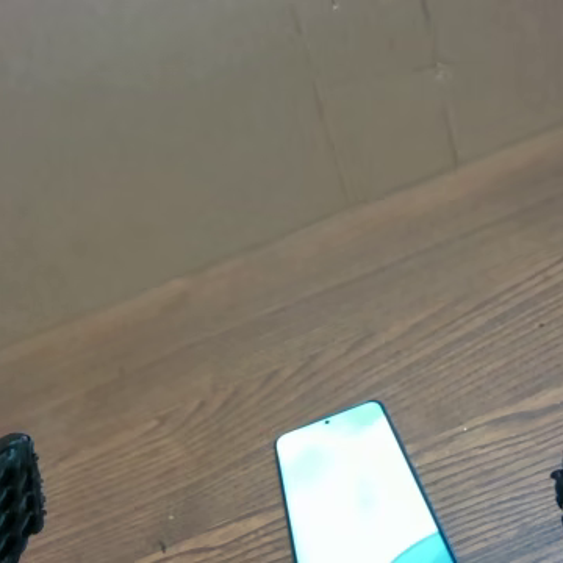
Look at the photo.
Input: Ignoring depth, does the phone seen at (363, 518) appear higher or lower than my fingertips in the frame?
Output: In the frame, the phone seen at (363, 518) appears lower than the fingertips.
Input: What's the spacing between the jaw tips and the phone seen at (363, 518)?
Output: Something like 7.8 inches.
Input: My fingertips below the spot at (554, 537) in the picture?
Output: No.
